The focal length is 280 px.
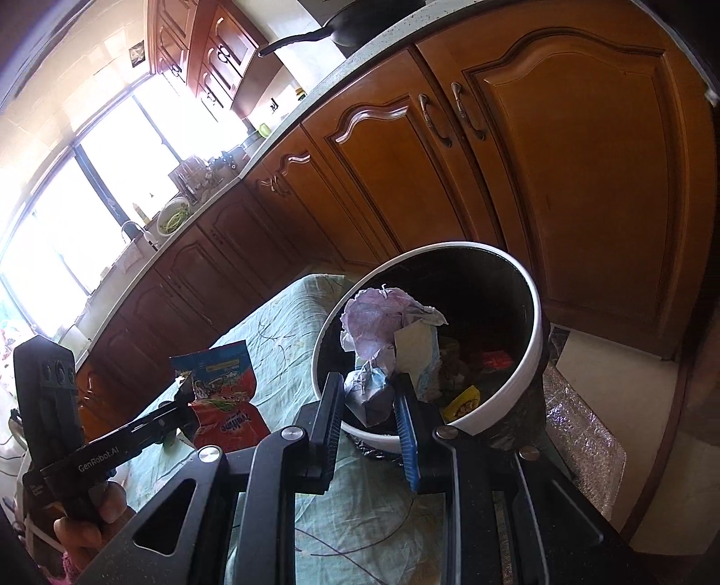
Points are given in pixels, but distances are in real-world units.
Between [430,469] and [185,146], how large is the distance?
2.518 m

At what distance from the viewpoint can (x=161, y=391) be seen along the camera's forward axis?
52.48 inches

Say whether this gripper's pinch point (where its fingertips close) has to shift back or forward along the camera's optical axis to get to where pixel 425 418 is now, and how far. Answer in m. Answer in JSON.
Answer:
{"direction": "back", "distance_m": 0.040}

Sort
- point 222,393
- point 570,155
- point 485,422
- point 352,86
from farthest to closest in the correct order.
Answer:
point 352,86, point 570,155, point 222,393, point 485,422

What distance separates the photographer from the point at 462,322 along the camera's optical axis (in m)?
0.309

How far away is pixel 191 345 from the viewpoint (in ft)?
4.658

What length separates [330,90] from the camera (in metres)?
0.475

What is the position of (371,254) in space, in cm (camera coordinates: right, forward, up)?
(2.3, 103.6, 20.3)

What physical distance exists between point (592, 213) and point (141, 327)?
1.916 m

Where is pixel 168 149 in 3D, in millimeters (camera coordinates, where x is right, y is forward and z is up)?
(-1584, 1522, 1281)

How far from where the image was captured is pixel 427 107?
391 millimetres

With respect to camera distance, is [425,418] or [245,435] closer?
[425,418]

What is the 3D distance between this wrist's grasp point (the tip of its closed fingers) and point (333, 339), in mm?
150

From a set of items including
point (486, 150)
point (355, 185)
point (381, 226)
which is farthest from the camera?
point (381, 226)

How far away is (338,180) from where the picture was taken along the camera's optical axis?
782 mm

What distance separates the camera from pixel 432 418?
8.9 cm

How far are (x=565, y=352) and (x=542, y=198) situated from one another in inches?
15.79

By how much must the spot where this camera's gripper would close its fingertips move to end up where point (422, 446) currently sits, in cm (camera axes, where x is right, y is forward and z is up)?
(1.6, -5.4, -0.5)

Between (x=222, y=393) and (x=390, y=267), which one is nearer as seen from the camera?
(x=222, y=393)

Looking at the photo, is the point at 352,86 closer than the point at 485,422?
No

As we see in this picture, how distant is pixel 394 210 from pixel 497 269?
21.78 inches

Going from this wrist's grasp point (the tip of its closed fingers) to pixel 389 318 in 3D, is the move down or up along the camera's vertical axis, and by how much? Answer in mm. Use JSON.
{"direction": "up", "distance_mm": 32}

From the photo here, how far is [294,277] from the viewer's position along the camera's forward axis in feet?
5.605

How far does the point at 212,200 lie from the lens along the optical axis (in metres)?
1.307

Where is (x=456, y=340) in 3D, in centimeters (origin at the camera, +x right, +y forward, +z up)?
(10.5, 30.8, -3.7)

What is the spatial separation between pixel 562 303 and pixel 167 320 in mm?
1788

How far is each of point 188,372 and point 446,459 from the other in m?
0.178
